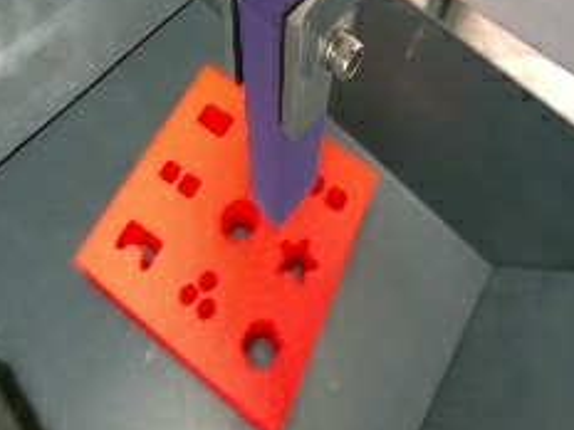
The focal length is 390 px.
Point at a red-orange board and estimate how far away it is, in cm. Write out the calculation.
Pixel: (184, 250)
Endpoints: (128, 175), (328, 308)
Span in the image = sqrt((328 - 128)^2 + (308 - 175)^2) = 240 px
Actual span ≈ 23.0 cm
Depth = focal length * actual span / span in the image = 390 * 23.0 / 240 = 37.4 cm
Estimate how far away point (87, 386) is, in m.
0.375
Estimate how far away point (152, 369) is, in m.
0.383
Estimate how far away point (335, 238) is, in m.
0.392
